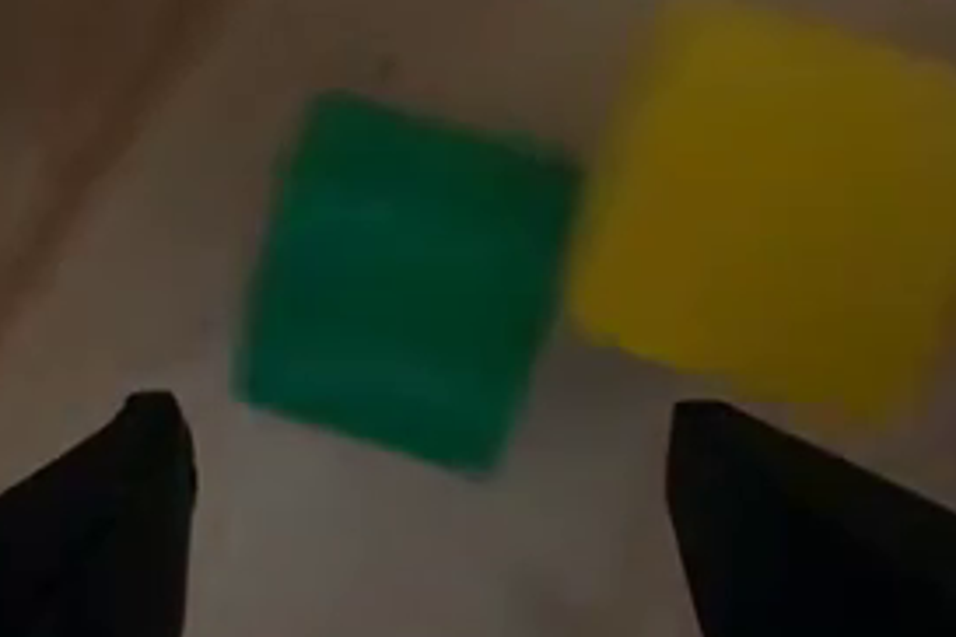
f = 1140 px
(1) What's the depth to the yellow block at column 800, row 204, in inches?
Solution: 3.5 in
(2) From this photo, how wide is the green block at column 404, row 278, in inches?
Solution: 1.1 in
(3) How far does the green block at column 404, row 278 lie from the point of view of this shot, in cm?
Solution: 11.1 cm
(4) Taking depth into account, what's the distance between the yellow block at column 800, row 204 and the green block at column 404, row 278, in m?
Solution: 0.038 m
